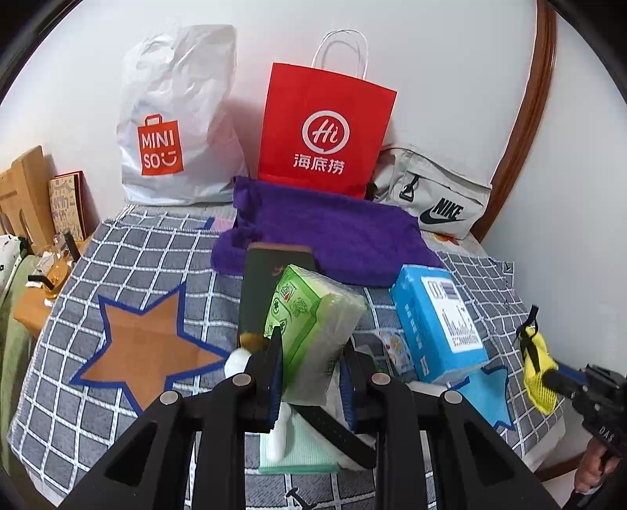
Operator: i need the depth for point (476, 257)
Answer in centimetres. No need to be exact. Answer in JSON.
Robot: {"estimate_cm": 51}
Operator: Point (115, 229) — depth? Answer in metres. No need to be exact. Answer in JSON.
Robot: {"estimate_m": 0.31}
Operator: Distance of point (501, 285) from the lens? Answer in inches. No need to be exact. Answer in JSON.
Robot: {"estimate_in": 18}
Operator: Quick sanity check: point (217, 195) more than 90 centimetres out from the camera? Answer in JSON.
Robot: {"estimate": false}
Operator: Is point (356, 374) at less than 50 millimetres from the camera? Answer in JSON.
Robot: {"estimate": false}
